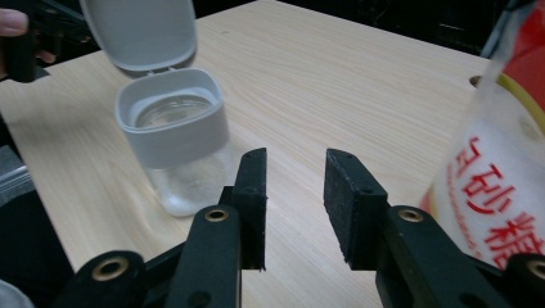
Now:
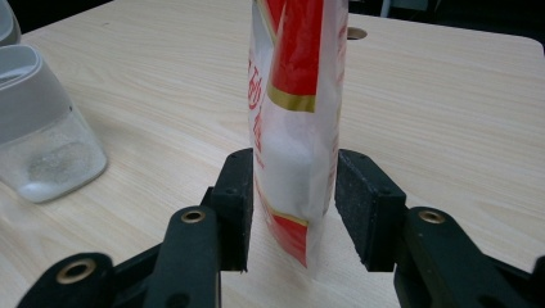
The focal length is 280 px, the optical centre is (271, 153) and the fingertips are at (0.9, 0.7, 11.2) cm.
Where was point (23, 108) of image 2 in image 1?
[199, 139]
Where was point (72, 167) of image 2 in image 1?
[211, 190]
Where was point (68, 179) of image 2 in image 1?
[203, 199]
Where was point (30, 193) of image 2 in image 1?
[170, 206]
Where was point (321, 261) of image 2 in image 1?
out of view
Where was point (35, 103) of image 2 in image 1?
[208, 135]
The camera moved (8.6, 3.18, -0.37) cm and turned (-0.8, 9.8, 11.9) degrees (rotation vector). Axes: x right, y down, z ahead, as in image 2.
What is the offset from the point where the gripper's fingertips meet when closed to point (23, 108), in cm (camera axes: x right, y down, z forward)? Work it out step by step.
Match in image 1: (199, 139)
Lens distortion: small
With the camera's turn undone = (199, 139) rotated by (0.8, -9.8, -11.9) degrees = (143, 155)
Parallax in x = 143 - 23 = 120 px
Pixels from centre = 143 - 271 = -128 px
Depth = (focal length * move right - pixels from centre * move ahead) / parallax = (280 * 8.6 - (-128) * (-0.37)) / 120 = (2408 - 47.36) / 120 = 2360.64 / 120 = 19.7 cm
Right of the camera ~ -17.6 cm
Down from the camera ~ -3.2 cm
Offset = (right, down, depth) - fingertips = (-17.6, -3.2, 19.7) - (0.9, 0.7, 11.2) = (-18.5, -3.9, 8.5) cm
Is that point where the fingertips would close? no
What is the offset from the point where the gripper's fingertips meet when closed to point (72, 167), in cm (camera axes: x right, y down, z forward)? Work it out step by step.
Match in image 1: (211, 190)
Lens distortion: small
With the camera's turn undone = (211, 190) rotated by (0.8, -9.8, -11.9) degrees = (168, 205)
Parallax in x = 168 - 72 = 96 px
Pixels from centre = 168 - 271 = -103 px
Depth = (focal length * move right - pixels from centre * move ahead) / parallax = (280 * 8.6 - (-103) * (-0.37)) / 96 = (2408 - 38.11) / 96 = 2369.89 / 96 = 24.7 cm
Right of the camera ~ -17.8 cm
Down from the camera ~ 1.2 cm
Offset = (right, down, depth) - fingertips = (-17.8, 1.2, 24.7) - (0.9, 0.7, 11.2) = (-18.7, 0.5, 13.5) cm
Is that point where the fingertips would close? no
